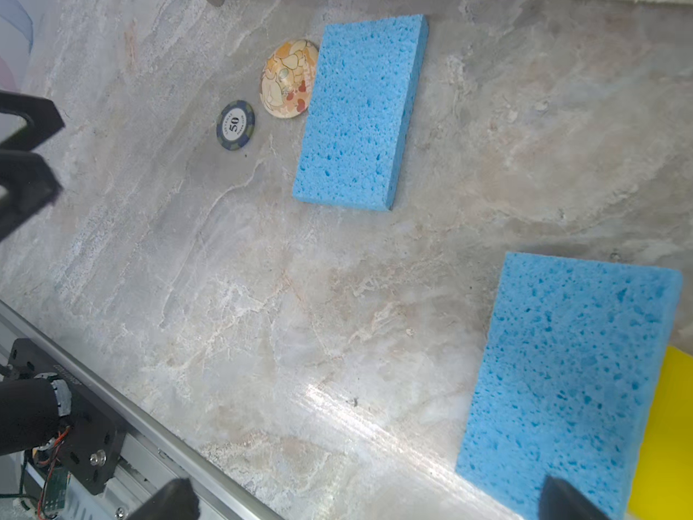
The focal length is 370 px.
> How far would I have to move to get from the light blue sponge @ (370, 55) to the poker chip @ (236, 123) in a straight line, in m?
0.129 meters
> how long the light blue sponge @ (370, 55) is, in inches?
4.8 inches
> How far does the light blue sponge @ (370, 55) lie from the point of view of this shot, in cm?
25.2 centimeters
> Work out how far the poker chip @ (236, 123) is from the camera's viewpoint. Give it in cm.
31.2 centimeters
